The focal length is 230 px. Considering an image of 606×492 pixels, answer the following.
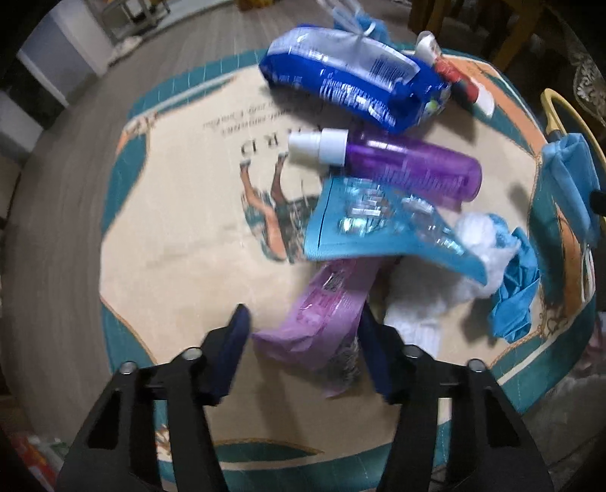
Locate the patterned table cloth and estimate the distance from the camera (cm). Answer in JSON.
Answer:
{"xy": [181, 227], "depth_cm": 14.4}

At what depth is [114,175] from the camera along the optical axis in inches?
6.42

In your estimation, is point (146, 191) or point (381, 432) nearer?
point (381, 432)

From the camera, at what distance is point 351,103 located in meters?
0.123

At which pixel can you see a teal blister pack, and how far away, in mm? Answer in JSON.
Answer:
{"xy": [364, 227], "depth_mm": 74}

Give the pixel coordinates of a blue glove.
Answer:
(515,288)

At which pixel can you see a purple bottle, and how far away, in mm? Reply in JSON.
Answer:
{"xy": [409, 167], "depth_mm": 123}

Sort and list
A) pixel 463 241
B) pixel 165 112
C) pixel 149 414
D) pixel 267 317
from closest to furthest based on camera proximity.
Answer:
1. pixel 149 414
2. pixel 463 241
3. pixel 267 317
4. pixel 165 112

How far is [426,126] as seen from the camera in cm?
15.1

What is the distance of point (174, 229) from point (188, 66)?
2.721 ft

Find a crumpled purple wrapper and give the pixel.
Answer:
(326, 322)

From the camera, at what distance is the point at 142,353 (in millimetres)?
125

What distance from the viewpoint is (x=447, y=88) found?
0.374 ft

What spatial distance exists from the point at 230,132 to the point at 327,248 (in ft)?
0.478

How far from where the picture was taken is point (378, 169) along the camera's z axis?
12.8 cm

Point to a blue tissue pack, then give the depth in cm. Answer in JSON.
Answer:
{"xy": [352, 87], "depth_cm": 12.2}

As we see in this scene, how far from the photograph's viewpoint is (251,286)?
0.133 metres

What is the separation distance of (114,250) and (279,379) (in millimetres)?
161

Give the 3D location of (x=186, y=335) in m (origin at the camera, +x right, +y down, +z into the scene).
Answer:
(-0.074, 0.054, 0.127)

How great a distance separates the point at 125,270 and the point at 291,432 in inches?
6.41

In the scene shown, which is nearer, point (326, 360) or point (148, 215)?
point (326, 360)

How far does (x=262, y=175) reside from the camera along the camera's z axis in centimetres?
15.0

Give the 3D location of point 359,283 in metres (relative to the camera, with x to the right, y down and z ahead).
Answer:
(0.024, 0.015, 0.100)
